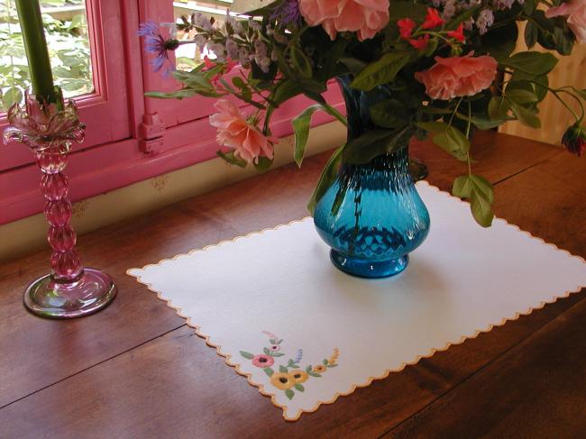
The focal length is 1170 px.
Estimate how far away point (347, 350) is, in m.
1.286
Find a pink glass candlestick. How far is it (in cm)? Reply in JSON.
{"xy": [58, 212], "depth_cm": 133.2}
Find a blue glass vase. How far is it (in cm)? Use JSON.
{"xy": [371, 204], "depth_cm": 137.1}
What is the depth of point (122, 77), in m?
1.519
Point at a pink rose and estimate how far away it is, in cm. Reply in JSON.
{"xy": [458, 76], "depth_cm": 114.3}
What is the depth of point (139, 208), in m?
1.601
